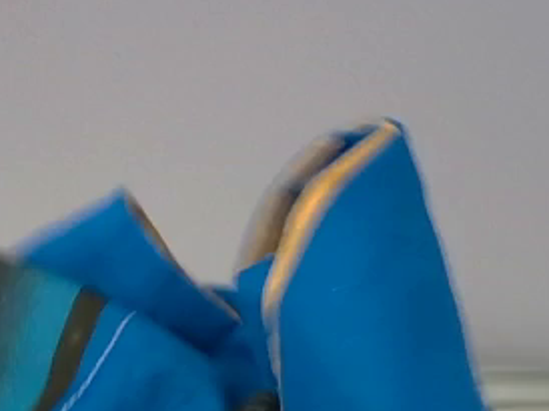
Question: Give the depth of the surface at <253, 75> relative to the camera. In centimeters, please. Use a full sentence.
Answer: Along the camera's viewing axis, the surface at <253, 75> is 46.8 cm out.

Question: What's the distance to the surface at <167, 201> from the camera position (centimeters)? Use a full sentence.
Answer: Measured from the camera, the surface at <167, 201> is 54.9 cm away.

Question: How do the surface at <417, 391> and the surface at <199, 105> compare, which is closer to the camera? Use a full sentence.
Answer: Between the surface at <417, 391> and the surface at <199, 105>, the one more in the foreground is the surface at <417, 391>.

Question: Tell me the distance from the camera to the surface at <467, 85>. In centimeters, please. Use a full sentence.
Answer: From where the picture was taken, the surface at <467, 85> is about 45.1 cm away.

